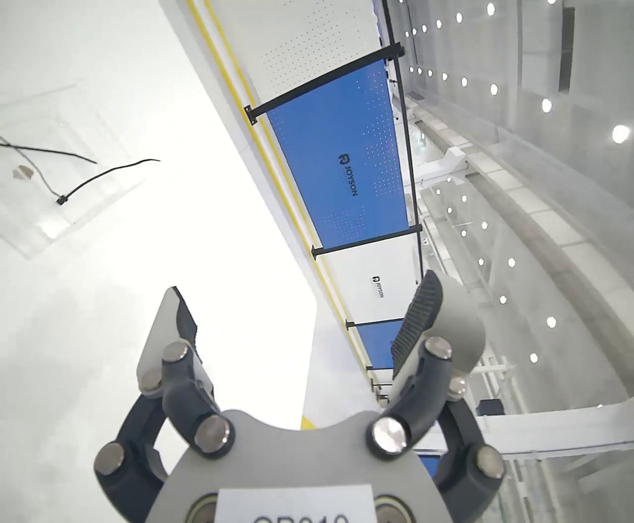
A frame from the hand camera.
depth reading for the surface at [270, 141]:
6.6 feet
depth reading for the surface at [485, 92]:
10.9 feet
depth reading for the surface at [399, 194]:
6.7 feet
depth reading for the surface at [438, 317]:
0.3 feet
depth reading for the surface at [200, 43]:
4.5 feet
